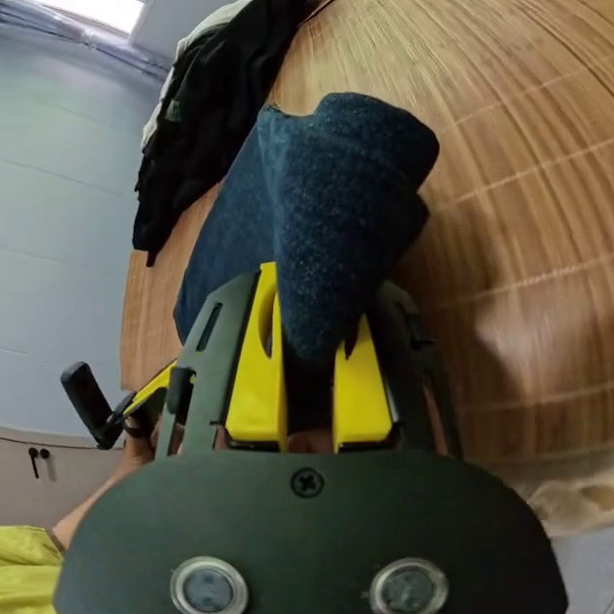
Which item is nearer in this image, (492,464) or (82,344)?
(492,464)

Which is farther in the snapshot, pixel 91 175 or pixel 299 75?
pixel 91 175

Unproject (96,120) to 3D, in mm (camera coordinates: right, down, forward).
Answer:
(-1980, -1650, 1723)

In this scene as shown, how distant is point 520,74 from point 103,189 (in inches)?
104.18

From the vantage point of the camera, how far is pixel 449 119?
0.748 ft

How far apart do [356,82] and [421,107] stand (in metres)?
0.16

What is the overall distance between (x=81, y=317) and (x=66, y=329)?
0.15 meters

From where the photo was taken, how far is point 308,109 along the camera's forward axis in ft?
1.37

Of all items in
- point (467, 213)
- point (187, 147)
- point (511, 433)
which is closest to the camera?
point (511, 433)

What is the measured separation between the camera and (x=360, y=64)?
0.34m

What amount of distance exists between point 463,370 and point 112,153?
2856 millimetres

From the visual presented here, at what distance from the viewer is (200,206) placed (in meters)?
0.73

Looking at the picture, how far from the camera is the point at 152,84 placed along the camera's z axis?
6.568 ft

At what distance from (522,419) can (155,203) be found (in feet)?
3.50

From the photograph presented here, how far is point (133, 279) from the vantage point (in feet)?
4.13

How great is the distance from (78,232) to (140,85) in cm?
174.5

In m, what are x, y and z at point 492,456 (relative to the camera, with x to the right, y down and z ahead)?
(0.142, 0.120, 0.171)

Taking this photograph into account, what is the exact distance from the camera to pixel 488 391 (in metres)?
0.18

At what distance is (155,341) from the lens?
2.830ft

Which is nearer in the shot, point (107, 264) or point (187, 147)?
point (187, 147)

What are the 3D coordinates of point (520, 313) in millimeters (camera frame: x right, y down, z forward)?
(161, 9, 174)

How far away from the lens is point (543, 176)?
0.529ft

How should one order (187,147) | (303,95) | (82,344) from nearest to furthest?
(303,95) → (187,147) → (82,344)
